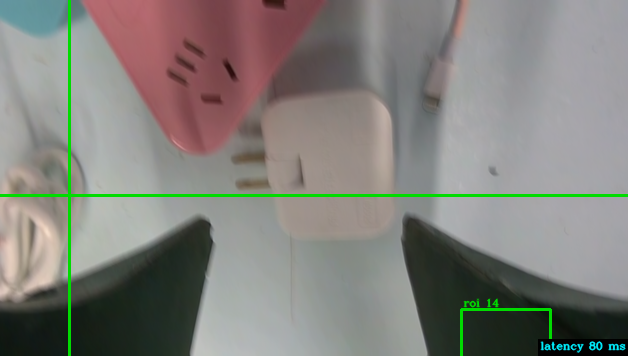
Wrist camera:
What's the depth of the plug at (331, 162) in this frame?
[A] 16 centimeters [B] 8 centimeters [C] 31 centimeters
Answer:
[A] 16 centimeters
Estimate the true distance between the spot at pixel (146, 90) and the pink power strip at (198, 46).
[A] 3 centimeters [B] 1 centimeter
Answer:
[A] 3 centimeters
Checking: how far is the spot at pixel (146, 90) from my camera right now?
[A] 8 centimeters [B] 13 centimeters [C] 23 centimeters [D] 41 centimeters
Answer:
[B] 13 centimeters
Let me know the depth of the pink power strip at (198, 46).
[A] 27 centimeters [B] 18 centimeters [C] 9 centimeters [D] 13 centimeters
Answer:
[D] 13 centimeters
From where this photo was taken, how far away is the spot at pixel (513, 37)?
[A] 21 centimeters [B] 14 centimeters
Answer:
[B] 14 centimeters
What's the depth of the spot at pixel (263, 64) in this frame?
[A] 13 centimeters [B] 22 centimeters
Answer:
[A] 13 centimeters
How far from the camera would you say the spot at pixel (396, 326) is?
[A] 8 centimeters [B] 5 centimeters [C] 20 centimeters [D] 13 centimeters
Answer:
[C] 20 centimeters
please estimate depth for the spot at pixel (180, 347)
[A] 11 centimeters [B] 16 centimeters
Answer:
[A] 11 centimeters
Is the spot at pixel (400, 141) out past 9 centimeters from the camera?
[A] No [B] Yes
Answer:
[B] Yes
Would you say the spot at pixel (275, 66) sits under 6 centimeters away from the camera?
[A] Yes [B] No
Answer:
[B] No
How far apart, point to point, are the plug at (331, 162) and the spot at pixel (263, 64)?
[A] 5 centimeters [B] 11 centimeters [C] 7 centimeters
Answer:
[A] 5 centimeters
